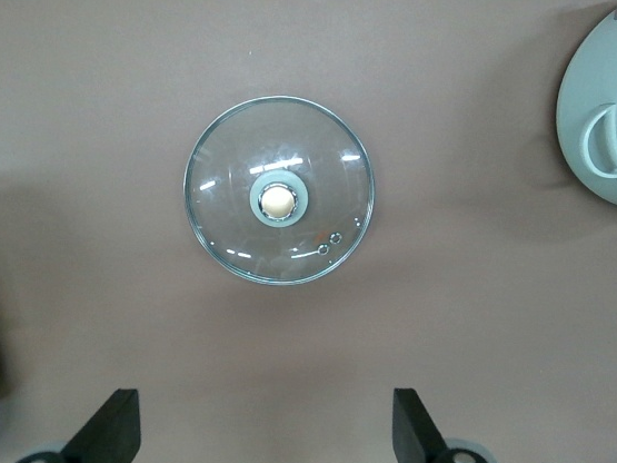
Query: Give me the range from the camera to the spot at (352, 175).
A: 540 mm
B: 1292 mm
C: 835 mm
D: 1999 mm
Result: A
Query: Estimate the camera's range to the spot at (499, 164).
A: 541 mm
B: 309 mm
Result: A
Query: In this photo, does the spot at (336, 184) lie less than 1000 mm from the point the shot was taken from?
A: Yes
B: No
Result: A
Query: Measure how far the spot at (591, 88) and the spot at (165, 336) are from each other.
A: 585 mm
B: 1274 mm
Result: A
Query: distance camera the spot at (165, 336)
A: 384 mm
B: 585 mm
C: 1356 mm
D: 891 mm
Result: B
Query: How far does the spot at (421, 214) lie from the point of view of this shot?
A: 1202 mm
B: 553 mm
Result: B
Query: How far is the spot at (336, 184) to the spot at (421, 214)?
A: 54 mm
B: 79 mm
C: 116 mm
D: 170 mm
Result: C
Query: I'd like the distance from the camera to the spot at (591, 88).
A: 965 mm
B: 450 mm
Result: B
